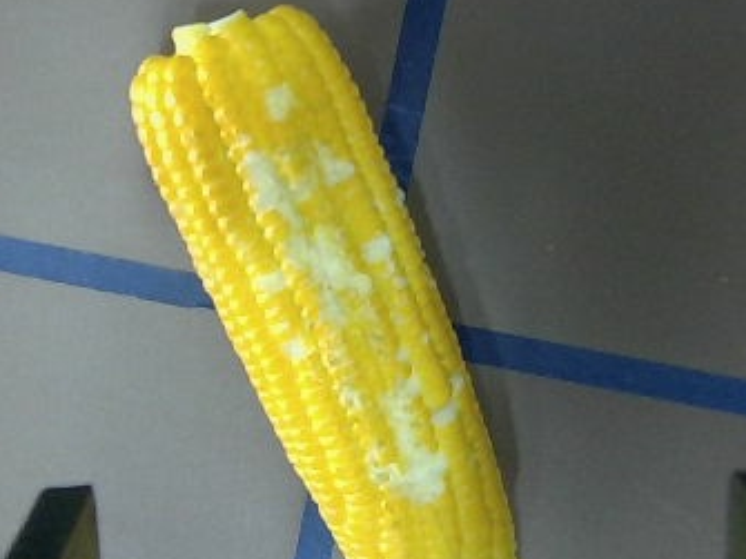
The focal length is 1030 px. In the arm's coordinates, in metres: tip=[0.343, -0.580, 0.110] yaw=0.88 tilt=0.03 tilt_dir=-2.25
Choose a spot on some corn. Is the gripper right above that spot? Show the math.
Corn: pixel (319, 352)
Where the gripper would land: (391, 356)
Offset right in the picture: about -0.015 m
Offset up in the picture: about 0.001 m
Picture right, in the arm's axes = (cos(yaw), sin(yaw)) = (cos(0.88), sin(0.88)) = (0.637, 0.771)
Picture up, in the arm's axes = (-sin(yaw), cos(yaw)) = (-0.771, 0.637)
Move = offset right * picture right + offset up * picture up = -0.015 * (0.637, 0.771) + 0.001 * (-0.771, 0.637) = (-0.010, -0.011) m
New position = tip + move = (0.343, -0.580) + (-0.010, -0.011) = (0.333, -0.591) m
Length of the move = sqrt((-0.010)^2 + (-0.011)^2) = 0.015 m
Lined up (within 0.02 m)? 0.015 < 0.02, so yes
